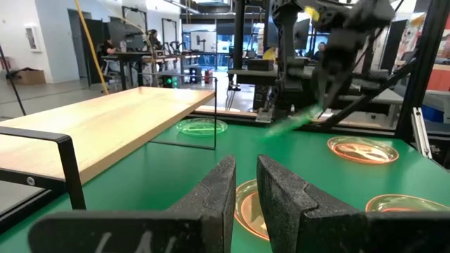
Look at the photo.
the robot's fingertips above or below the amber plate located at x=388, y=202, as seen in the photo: above
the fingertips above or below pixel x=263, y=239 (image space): above
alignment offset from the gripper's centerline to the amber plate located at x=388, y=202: 26.6 cm right, 19.6 cm down
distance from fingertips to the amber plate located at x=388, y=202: 39.9 cm
